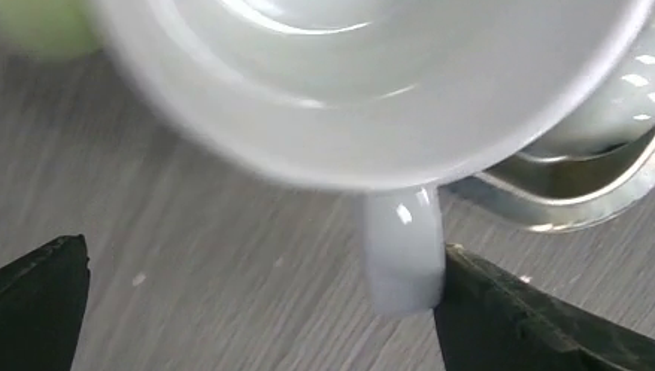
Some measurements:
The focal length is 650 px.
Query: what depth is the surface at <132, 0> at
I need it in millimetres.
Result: 93 mm
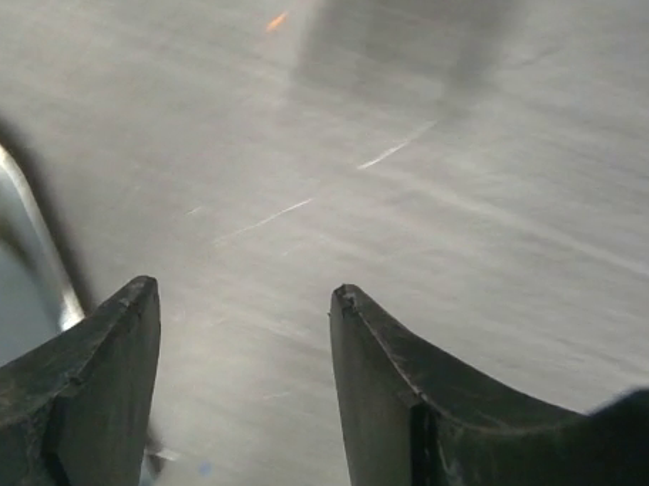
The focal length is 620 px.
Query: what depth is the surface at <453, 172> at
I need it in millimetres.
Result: 201 mm
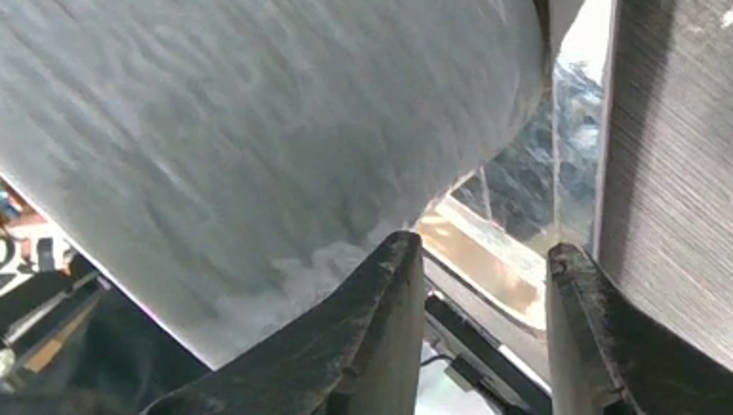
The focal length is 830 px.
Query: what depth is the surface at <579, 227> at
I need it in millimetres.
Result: 202 mm
